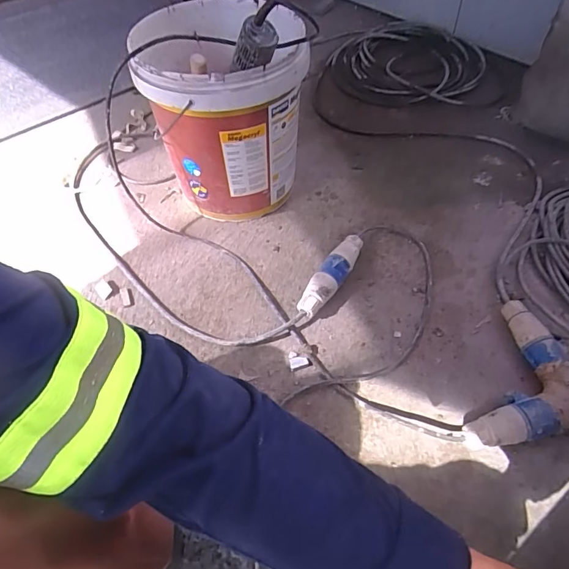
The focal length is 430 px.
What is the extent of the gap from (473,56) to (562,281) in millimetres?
839

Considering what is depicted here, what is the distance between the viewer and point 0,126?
1087 mm

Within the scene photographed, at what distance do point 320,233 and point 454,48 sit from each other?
2.807ft

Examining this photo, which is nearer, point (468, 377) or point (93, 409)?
point (93, 409)

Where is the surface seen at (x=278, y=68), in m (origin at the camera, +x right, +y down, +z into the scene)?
(-0.010, -0.336, 0.670)

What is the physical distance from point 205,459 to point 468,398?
0.52m

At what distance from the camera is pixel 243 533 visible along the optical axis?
0.26 m

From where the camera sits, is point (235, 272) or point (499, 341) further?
point (235, 272)

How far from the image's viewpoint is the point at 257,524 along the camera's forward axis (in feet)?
0.85

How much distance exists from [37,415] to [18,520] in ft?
0.24

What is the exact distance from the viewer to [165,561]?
13.87 inches

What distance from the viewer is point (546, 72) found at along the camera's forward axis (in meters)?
1.03

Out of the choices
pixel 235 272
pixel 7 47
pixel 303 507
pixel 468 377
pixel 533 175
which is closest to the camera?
pixel 303 507

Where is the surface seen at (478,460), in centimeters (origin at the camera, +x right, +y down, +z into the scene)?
(27.0, 24.5, 60.0)

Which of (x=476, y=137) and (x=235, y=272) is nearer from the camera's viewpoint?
(x=235, y=272)

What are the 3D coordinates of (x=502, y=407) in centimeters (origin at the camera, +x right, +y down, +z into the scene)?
(30.9, 17.4, 61.3)

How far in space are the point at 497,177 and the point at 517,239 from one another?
8.02 inches

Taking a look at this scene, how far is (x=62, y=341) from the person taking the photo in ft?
0.67

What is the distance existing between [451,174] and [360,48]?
2.139ft

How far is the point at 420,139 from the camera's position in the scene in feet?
3.45

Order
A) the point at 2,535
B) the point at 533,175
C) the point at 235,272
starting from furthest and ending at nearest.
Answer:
the point at 533,175
the point at 235,272
the point at 2,535

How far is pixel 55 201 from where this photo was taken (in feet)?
3.18

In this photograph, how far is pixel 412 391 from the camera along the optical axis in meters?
0.66
